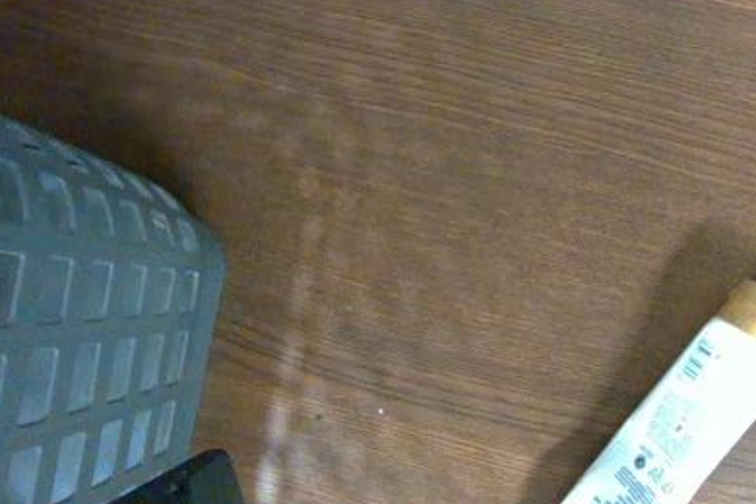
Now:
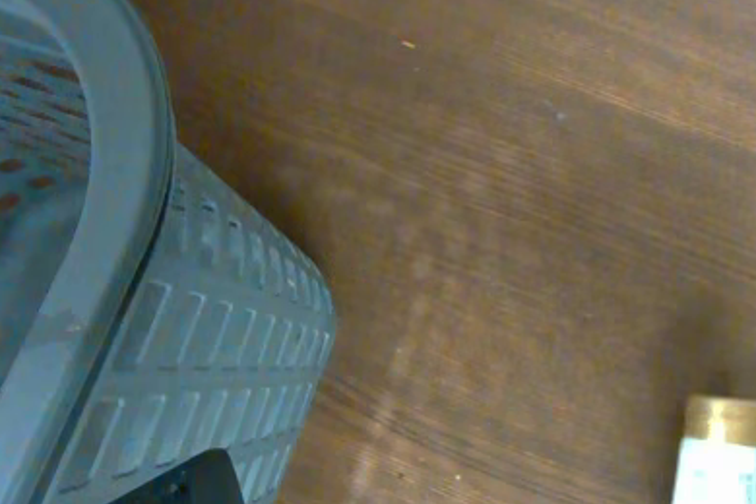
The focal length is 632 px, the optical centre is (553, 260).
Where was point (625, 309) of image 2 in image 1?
[544, 199]
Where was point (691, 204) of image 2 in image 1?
[608, 66]
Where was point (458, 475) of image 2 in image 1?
[380, 409]
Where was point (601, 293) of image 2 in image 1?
[515, 185]
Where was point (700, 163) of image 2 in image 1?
[615, 16]
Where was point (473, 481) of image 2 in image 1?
[398, 413]
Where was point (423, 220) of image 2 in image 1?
[301, 128]
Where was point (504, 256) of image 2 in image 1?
[399, 157]
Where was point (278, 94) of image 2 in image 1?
[112, 3]
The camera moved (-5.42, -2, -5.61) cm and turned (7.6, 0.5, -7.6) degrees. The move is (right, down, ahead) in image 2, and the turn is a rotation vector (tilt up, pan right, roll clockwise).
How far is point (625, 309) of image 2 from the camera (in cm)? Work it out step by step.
Match in image 1: (544, 199)
Lens distortion: small
Corrected for the turn = (544, 199) rotated by (-7.6, -0.5, 7.6) degrees = (541, 282)
Shift in x = 541 - 625 = -84 px
Pixels from centre = 541 - 553 = -12 px
Depth = (focal length * move right - pixels from centre * move ahead) / shift = (632 * (-5.42) - (-12) * (-5.61)) / (-84) = (-3425.44 - 67.32) / (-84) = -3492.76 / (-84) = 41.6 cm
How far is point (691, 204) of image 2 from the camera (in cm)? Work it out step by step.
Match in image 1: (608, 66)
Lens distortion: small
Corrected for the turn = (608, 66) rotated by (-7.6, -0.5, 7.6) degrees = (620, 163)
Shift in x = 620 - 691 = -71 px
Pixels from centre = 620 - 553 = 67 px
Depth = (focal length * move right - pixels from centre * move ahead) / shift = (632 * (-5.42) - 67 * (-5.61)) / (-71) = (-3425.44 - (-375.87)) / (-71) = -3049.57 / (-71) = 43.0 cm
